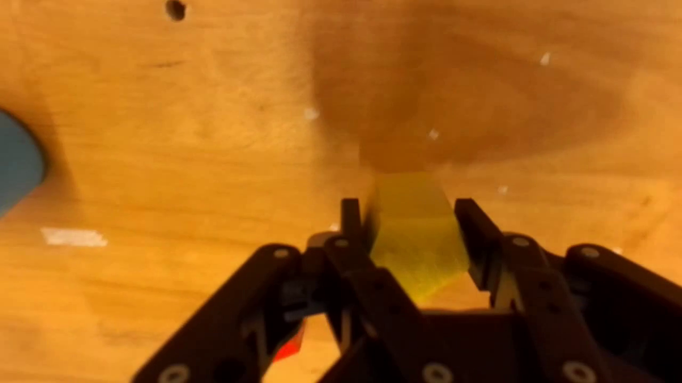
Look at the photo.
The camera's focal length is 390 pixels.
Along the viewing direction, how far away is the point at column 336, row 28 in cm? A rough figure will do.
18 cm.
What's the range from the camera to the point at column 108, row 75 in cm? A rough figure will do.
19 cm.
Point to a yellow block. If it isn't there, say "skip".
column 418, row 239
